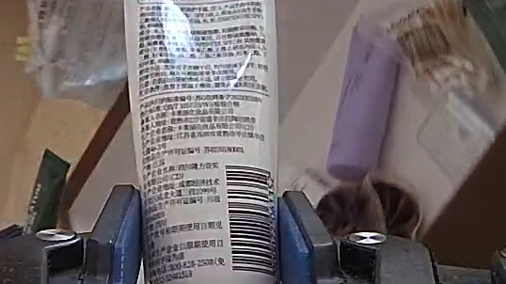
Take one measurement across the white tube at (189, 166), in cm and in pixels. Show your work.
Real size ≈ 2.6 cm
Endpoints: (138, 168), (276, 164)
Apparent size = √((276 - 138)² + (168 - 164)²) = 138 px
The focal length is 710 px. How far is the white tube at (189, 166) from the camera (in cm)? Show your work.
Distance from the camera = focal length · real size / apparent size = 710 · 2.6 / 138 = 13.4 cm
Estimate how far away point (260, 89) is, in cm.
13.3
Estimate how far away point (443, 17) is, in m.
0.370
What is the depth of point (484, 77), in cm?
34.4
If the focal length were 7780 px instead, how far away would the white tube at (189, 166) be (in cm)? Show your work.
Distance from the camera = focal length · real size / apparent size = 7780 · 2.6 / 138 = 146.6 cm
